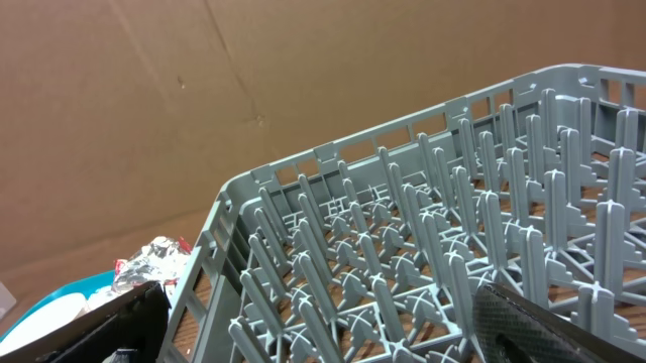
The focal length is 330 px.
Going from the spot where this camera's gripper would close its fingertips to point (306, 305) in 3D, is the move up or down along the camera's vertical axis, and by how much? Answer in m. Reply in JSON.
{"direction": "down", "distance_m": 0.048}

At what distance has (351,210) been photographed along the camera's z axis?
1.248 feet

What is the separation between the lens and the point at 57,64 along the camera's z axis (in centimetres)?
56.0

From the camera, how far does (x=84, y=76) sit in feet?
1.861

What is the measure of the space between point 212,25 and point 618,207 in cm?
55.5

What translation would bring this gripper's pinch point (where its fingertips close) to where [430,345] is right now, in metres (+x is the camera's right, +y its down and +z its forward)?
(0.082, 0.088, 0.148)

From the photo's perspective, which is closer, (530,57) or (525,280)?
(525,280)

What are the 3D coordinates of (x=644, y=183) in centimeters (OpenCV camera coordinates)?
(30.4, 0.3, 30.4)

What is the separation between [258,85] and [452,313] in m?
0.459

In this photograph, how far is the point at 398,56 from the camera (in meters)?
0.541

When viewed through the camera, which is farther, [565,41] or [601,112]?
[565,41]

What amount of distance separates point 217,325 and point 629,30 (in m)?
0.727

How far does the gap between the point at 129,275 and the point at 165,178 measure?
0.258 meters

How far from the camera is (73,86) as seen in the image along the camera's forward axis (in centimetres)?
57.4

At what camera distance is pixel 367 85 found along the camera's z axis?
561 mm

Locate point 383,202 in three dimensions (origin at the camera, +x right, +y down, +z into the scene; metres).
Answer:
(0.083, 0.029, 0.432)

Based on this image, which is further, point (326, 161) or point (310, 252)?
point (326, 161)

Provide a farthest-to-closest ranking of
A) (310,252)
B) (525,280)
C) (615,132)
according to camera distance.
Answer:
(615,132) → (310,252) → (525,280)

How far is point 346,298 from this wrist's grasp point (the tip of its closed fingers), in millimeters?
227

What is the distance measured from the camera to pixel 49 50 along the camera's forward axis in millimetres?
551

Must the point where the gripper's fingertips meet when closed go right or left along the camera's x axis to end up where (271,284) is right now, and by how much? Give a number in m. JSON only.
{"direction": "left", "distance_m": 0.050}

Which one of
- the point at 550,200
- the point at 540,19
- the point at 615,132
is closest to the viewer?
the point at 550,200

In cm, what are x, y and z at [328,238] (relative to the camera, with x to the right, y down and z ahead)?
(1.1, 7.7, 43.4)

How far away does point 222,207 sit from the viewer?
0.409 meters

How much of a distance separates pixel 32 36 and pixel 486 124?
73.2 cm

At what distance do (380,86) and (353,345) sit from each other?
426 mm

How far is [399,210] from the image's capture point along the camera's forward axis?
15.76 inches
